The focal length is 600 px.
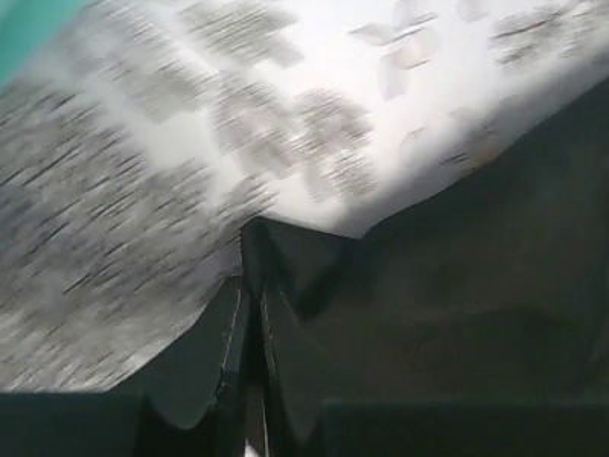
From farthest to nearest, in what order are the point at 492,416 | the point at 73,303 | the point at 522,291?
1. the point at 522,291
2. the point at 73,303
3. the point at 492,416

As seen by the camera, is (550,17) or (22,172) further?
(550,17)

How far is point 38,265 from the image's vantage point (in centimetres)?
13.2

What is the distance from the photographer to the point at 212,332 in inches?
4.17

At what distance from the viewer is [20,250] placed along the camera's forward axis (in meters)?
0.13

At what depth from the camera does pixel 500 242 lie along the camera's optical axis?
6.59 inches

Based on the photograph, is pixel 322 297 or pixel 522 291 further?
pixel 522 291

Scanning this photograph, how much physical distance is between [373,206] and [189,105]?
0.05 m

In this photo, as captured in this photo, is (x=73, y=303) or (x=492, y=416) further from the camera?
(x=73, y=303)

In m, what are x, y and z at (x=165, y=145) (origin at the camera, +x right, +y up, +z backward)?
(-0.031, 0.018, -0.129)

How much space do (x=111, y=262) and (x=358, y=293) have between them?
64mm

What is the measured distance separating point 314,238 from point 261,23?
0.05 m

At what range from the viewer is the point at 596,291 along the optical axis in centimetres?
19.2

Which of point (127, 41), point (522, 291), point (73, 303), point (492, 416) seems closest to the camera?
point (492, 416)

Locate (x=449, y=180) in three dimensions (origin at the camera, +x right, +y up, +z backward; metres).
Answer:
(0.037, 0.012, -0.158)

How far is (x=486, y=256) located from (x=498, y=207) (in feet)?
0.05

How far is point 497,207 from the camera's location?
16.3 centimetres

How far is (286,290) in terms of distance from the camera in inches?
5.86

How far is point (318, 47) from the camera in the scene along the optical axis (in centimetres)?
13.0

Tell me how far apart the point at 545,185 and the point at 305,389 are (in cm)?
11.0

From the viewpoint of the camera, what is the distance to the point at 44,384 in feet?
0.48

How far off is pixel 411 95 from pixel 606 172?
6.7cm

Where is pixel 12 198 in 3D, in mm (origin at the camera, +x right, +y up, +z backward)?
(-62, 6, -123)
